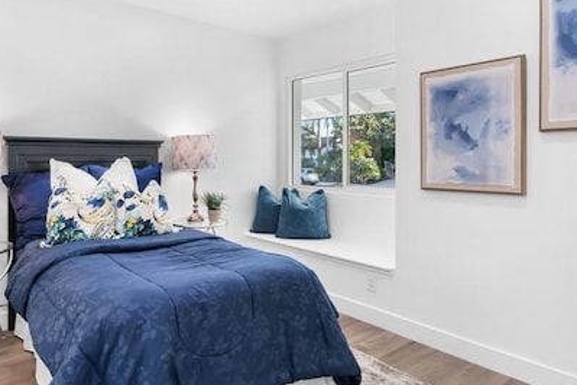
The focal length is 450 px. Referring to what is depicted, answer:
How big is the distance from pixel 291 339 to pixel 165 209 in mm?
1346

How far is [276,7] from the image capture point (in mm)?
3650

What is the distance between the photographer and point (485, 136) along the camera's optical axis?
2.62 metres

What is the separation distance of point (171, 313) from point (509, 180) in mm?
1933

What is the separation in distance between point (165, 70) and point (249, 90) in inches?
37.3

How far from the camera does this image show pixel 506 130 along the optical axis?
2525 millimetres

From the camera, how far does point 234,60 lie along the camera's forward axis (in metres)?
4.26

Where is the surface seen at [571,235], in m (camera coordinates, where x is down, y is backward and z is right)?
(0.21, -2.34, 1.41)

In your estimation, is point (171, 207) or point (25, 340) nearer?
point (25, 340)

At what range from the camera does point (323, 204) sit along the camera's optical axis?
423 centimetres

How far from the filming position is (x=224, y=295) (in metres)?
1.82

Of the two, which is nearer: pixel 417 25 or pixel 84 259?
pixel 84 259

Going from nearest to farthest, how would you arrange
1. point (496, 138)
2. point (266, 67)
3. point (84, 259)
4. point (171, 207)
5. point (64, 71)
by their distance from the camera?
point (84, 259) → point (496, 138) → point (64, 71) → point (171, 207) → point (266, 67)

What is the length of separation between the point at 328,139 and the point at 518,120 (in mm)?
2105

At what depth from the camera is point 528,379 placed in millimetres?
2518

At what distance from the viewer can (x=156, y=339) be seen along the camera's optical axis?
1591mm

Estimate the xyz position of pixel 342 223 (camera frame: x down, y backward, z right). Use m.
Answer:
(0.28, -4.19, 0.48)

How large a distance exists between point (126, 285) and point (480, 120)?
2110 millimetres

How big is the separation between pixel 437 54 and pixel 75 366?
256 cm

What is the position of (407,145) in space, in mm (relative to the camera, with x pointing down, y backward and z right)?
(-322, -3039, 790)

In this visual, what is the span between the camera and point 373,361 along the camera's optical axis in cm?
272

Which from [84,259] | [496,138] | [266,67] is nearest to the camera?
[84,259]

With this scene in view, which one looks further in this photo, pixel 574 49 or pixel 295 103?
pixel 295 103
